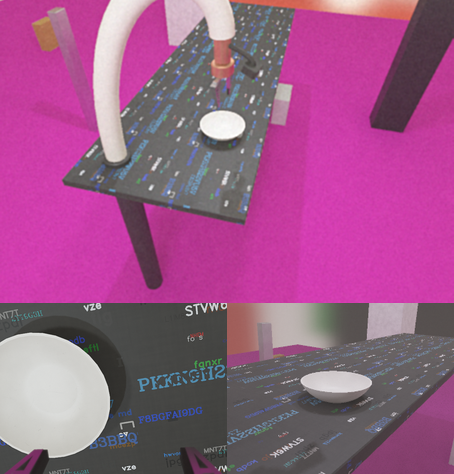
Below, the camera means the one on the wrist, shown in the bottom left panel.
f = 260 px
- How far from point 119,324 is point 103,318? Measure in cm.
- 2.1 cm.
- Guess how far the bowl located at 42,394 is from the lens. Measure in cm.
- 35.1 cm.
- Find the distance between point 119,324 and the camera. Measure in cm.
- 31.5 cm.
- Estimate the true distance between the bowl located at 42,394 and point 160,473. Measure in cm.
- 20.7 cm.
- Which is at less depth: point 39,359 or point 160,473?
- Point 39,359.
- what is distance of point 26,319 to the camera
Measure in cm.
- 32.1 cm.
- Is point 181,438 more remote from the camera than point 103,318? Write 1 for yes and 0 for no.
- 1
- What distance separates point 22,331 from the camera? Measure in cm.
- 32.7 cm.
